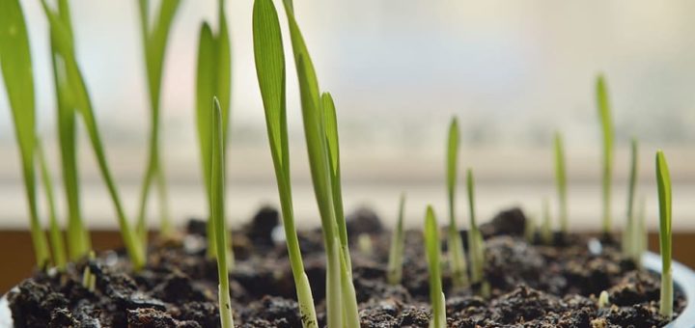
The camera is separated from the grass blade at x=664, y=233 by 23.5 centimetres.
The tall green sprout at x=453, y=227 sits 27.5 centimetres from the camera.
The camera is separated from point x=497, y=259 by 27.2 centimetres.
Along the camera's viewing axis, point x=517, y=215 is 30.9 centimetres out.
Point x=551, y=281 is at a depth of 27.2 centimetres.
